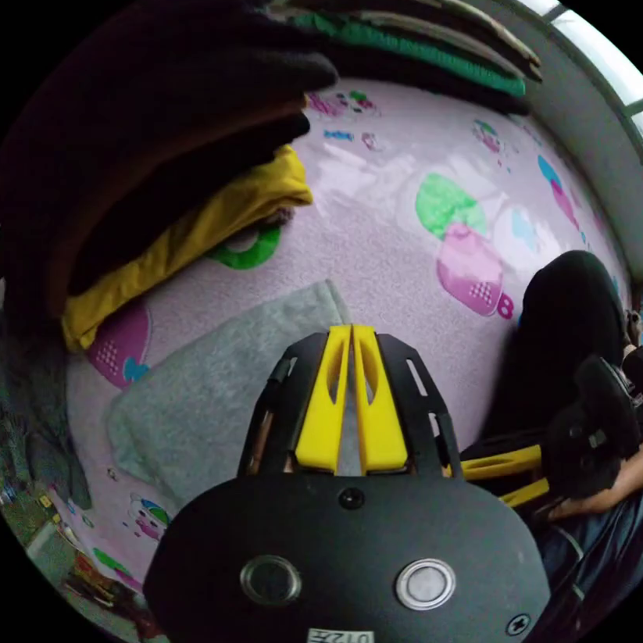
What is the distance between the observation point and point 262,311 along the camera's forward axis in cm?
31.0

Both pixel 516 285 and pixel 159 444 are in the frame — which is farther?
pixel 516 285

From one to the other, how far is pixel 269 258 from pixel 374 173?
25.8 centimetres

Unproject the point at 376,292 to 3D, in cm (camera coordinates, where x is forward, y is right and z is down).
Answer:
(33.5, 8.6, -4.6)

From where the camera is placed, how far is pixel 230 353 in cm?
29.6

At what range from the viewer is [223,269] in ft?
1.017

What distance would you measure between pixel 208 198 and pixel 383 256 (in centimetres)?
26.9

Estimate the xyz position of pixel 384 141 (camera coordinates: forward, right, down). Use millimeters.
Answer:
(368, 124, -388)

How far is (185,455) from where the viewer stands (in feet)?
0.855

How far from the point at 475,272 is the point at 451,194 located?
18.1cm

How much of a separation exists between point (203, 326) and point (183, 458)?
20.4cm

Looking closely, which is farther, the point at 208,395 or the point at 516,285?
the point at 516,285

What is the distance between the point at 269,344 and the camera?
0.305m

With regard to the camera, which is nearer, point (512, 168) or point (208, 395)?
point (208, 395)

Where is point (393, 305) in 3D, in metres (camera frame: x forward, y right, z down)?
(0.336, 0.113, -0.025)

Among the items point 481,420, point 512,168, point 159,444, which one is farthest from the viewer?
point 512,168

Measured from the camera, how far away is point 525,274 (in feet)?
1.272

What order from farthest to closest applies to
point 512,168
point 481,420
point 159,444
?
point 512,168 → point 481,420 → point 159,444

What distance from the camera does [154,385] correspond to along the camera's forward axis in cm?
27.1

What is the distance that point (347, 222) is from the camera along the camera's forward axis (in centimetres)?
33.9

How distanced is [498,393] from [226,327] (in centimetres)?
51.9

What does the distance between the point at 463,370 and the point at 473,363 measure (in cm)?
2.8

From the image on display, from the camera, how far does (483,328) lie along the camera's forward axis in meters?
0.356
